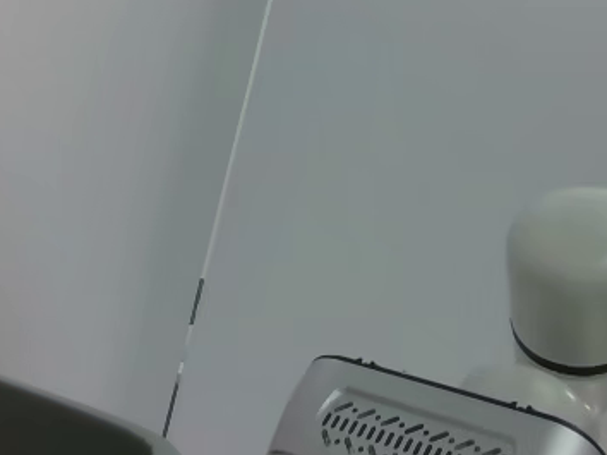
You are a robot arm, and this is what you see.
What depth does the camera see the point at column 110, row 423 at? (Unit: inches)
15.0 inches

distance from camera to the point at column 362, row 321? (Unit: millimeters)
879 millimeters

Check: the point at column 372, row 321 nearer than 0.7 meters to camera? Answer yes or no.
no

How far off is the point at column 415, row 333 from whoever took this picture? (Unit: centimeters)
86.7 centimeters

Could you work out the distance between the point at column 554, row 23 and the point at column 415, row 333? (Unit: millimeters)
278 millimeters

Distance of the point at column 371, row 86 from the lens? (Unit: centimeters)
89.2 centimeters

